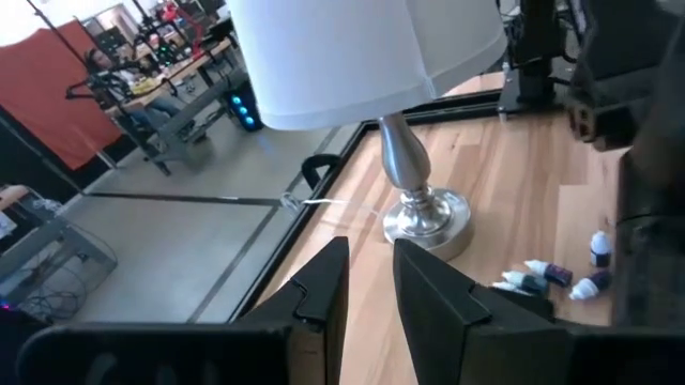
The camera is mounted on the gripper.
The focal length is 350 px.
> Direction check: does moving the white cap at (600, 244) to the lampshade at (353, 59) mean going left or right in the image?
left
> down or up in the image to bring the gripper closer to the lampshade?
up
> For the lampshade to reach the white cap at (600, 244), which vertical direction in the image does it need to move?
down
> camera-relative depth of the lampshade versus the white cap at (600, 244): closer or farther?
closer
